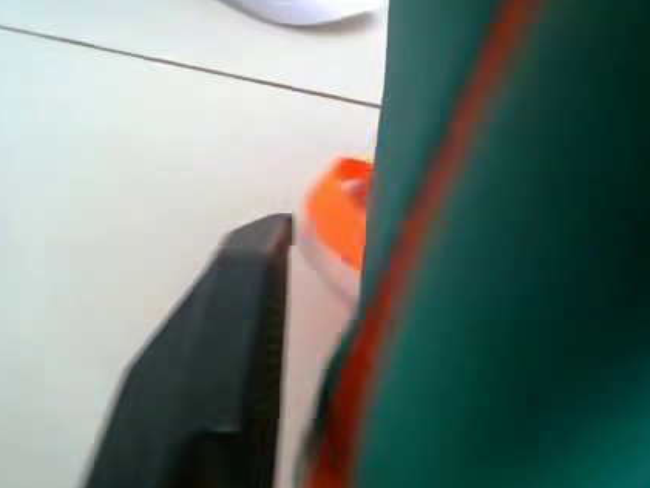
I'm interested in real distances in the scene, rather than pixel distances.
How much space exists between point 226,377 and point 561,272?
3.6cm

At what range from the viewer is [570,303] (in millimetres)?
63

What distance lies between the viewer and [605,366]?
63 millimetres

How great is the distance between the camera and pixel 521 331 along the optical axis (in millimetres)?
67

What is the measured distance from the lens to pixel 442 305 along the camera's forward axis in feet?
0.239

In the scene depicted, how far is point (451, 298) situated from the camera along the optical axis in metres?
0.072

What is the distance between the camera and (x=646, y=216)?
2.26 inches

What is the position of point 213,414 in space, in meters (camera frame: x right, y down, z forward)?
(-0.011, 0.017, 0.061)

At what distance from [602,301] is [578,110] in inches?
0.77

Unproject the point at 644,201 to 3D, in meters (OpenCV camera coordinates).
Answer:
(0.030, -0.004, 0.057)

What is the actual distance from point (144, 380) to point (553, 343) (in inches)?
1.75

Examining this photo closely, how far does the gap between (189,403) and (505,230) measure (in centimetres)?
3.8

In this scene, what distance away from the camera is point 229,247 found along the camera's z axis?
0.091 metres

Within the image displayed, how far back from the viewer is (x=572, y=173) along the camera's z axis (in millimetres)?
60

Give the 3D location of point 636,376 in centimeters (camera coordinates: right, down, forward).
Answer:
(3.2, 1.4, 6.3)

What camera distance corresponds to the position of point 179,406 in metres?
0.063

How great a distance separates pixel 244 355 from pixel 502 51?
0.042 m
